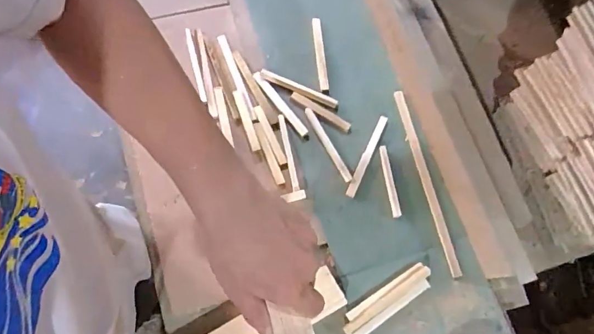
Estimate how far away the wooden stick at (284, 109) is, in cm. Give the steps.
Edge pixels: (254, 73), (307, 137)
Physical size ≈ 13.5 cm
Apparent size = √((307 - 254)² + (137 - 73)²) = 83 px
Focal length ≈ 420 px
Distance = focal length × physical size / apparent size = 420 × 13.5 / 83 = 68.3 cm
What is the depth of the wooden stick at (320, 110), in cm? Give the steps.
Edge pixels: (291, 93), (350, 129)
Physical size ≈ 11.4 cm
Apparent size = √((350 - 291)² + (129 - 93)²) = 69 px
Distance = focal length × physical size / apparent size = 420 × 11.4 / 69 = 69.4 cm
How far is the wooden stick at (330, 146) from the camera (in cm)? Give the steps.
Edge pixels: (305, 107), (350, 181)
Physical size ≈ 13.9 cm
Apparent size = √((350 - 305)² + (181 - 107)²) = 87 px
Distance = focal length × physical size / apparent size = 420 × 13.9 / 87 = 67.1 cm
